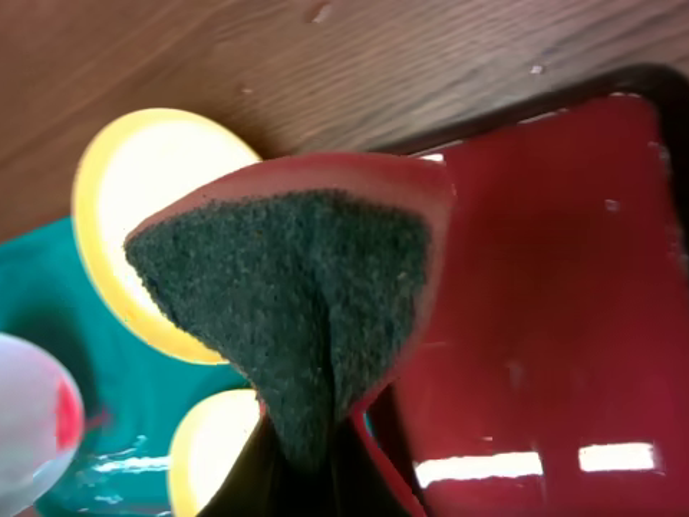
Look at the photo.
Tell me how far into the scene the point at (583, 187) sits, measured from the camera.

approx. 10.1 inches

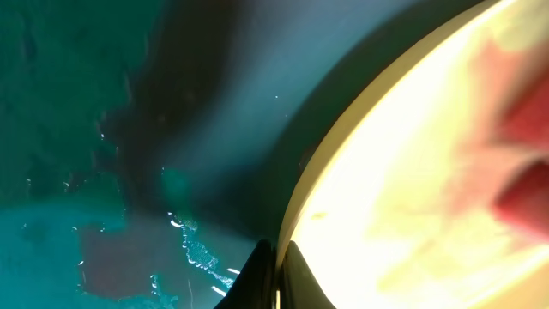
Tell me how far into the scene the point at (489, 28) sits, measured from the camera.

approx. 3.1 inches

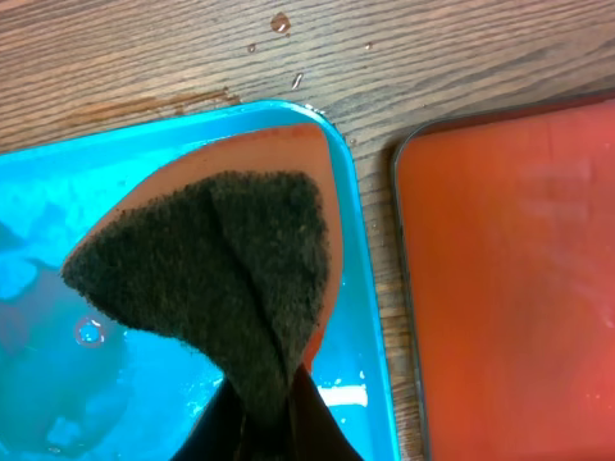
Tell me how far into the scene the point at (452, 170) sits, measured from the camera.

approx. 10.0 inches

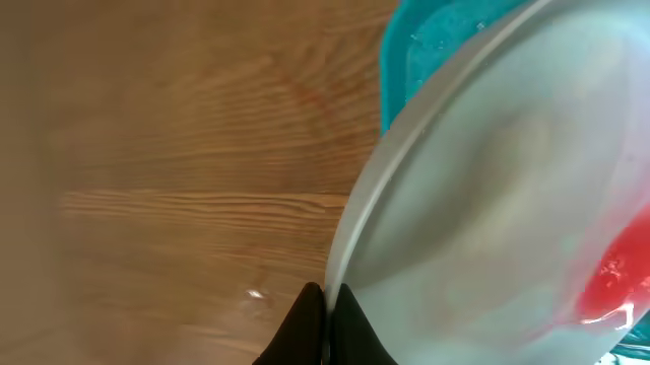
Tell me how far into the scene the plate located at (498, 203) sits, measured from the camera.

approx. 4.0 inches

